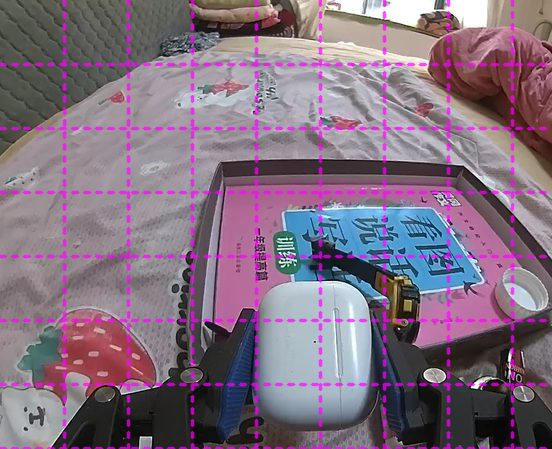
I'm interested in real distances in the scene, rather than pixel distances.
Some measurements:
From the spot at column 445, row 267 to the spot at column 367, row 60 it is 1.160 metres.
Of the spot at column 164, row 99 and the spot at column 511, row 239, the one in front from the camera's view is the spot at column 511, row 239.
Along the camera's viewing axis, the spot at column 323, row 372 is 0.091 metres out.
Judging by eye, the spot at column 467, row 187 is 0.326 metres from the camera.
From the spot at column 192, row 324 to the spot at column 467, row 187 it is 0.346 metres.
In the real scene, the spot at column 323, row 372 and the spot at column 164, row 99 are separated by 0.601 metres, point to point.
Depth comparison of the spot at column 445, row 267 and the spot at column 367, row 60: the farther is the spot at column 367, row 60.
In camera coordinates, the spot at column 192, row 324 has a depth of 0.166 metres.
